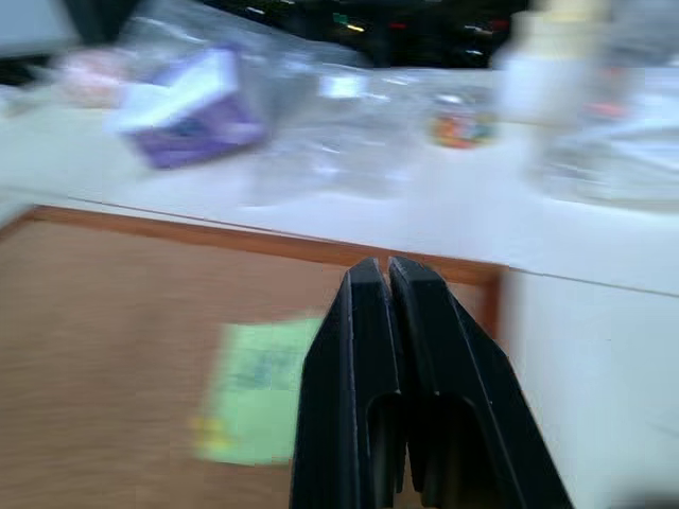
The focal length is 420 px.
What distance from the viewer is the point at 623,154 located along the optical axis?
266 millimetres

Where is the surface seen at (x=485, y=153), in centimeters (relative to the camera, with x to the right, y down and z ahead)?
(13.1, -8.7, 36.2)

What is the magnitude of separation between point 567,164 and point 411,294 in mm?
272

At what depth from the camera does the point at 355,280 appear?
0.080m

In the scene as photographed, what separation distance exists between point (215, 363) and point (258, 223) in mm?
140

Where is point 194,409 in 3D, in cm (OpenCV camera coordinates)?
(-6.2, 6.9, 18.4)

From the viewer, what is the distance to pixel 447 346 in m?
0.065

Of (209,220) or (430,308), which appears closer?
(430,308)

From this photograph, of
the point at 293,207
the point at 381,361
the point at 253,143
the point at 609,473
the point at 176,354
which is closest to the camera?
the point at 381,361

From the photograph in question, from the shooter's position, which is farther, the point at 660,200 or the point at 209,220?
the point at 209,220

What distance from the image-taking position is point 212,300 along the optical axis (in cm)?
24.2

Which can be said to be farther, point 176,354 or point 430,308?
point 176,354

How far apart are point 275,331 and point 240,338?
0.018 m

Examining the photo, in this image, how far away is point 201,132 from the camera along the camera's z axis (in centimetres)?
37.6

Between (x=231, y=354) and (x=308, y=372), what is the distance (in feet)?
0.502

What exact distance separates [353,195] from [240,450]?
0.212 meters

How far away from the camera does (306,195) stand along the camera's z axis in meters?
0.343

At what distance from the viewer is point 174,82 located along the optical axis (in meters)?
0.391

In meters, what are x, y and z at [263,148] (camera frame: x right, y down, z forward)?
(-0.070, -0.104, 0.417)

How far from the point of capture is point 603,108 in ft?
0.870

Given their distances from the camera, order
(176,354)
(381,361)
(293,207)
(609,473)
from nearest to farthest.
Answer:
(381,361)
(609,473)
(176,354)
(293,207)

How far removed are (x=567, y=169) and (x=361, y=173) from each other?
150 mm

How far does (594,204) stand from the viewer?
28.1 cm
